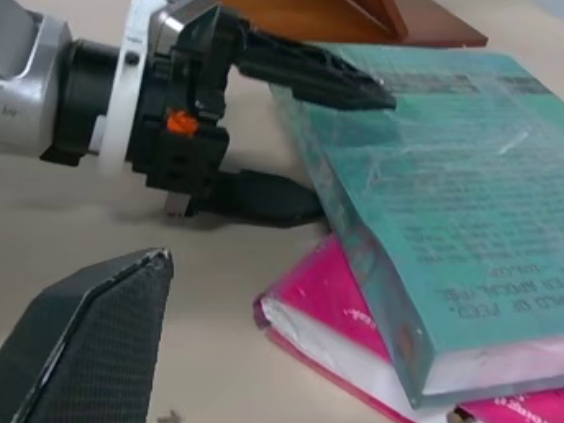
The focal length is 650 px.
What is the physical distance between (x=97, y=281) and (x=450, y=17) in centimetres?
62.6

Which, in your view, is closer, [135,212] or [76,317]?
[76,317]

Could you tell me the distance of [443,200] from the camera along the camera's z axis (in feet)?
0.959

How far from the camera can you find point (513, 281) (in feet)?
0.834

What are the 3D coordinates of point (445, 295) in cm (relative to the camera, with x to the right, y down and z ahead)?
(6.2, 3.2, 24.2)

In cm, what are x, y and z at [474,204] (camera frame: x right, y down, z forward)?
(8.9, -0.3, 29.4)

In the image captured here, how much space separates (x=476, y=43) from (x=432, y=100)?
10.95 inches

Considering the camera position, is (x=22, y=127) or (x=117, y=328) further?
(x=22, y=127)

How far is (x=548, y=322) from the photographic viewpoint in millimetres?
239

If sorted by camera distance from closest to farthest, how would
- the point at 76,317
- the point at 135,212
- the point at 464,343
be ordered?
the point at 76,317 → the point at 464,343 → the point at 135,212

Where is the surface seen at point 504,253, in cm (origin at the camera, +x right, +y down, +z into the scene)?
(9.4, 1.8, 26.8)

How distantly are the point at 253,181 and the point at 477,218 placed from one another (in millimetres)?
115

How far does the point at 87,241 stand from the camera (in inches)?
11.65

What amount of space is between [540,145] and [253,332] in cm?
19.6

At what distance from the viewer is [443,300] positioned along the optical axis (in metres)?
0.240

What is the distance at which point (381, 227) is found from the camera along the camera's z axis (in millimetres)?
270

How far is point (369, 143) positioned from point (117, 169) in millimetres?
123

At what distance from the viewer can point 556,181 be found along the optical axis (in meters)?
0.323

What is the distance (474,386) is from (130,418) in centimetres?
18.0

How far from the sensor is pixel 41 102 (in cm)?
25.5

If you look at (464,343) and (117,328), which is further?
(464,343)

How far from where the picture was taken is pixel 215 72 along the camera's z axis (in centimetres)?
26.5

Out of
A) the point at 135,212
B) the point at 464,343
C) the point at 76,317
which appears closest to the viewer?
the point at 76,317
